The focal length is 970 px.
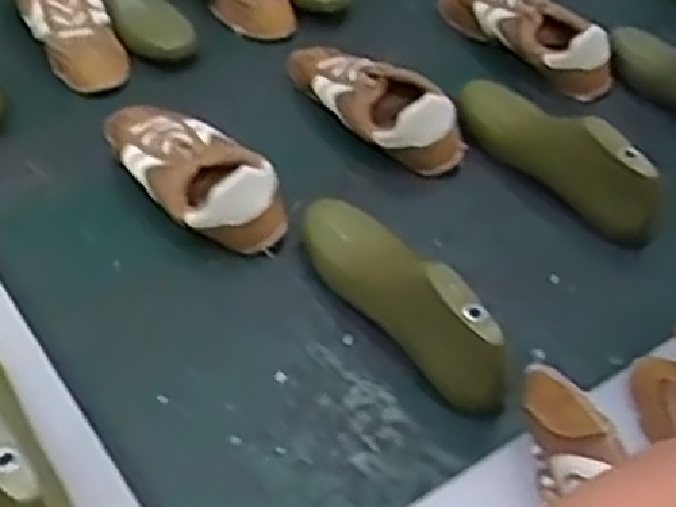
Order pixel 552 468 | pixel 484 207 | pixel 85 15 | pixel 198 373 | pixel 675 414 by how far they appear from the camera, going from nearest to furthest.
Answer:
pixel 552 468 < pixel 675 414 < pixel 198 373 < pixel 484 207 < pixel 85 15

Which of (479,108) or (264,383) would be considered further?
(479,108)

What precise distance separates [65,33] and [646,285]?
64.9 centimetres

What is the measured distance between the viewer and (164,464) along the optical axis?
71.4 cm

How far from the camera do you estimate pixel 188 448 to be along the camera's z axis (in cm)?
72.4

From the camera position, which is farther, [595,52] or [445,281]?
[595,52]

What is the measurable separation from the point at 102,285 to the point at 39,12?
39.1 centimetres

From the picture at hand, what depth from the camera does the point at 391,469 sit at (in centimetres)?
72.2

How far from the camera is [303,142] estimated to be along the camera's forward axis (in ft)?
3.266

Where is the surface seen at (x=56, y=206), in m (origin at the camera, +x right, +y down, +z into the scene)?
(-0.259, -0.044, 0.881)

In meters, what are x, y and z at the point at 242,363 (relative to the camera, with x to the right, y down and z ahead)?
(-0.078, 0.089, 0.788)

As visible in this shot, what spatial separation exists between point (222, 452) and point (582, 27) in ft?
2.170

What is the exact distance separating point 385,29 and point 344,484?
28.38 inches

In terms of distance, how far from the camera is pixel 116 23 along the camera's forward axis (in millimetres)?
1092

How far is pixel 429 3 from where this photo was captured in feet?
3.961

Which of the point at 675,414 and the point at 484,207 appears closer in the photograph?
the point at 675,414

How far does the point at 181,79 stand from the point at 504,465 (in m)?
0.591

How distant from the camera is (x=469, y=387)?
2.478ft

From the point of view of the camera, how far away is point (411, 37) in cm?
123.0

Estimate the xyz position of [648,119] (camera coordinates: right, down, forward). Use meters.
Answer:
(0.346, -0.150, 1.082)

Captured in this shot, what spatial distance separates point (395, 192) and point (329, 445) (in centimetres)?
31.5

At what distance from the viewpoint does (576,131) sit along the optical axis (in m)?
0.906

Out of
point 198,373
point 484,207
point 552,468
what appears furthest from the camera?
point 484,207
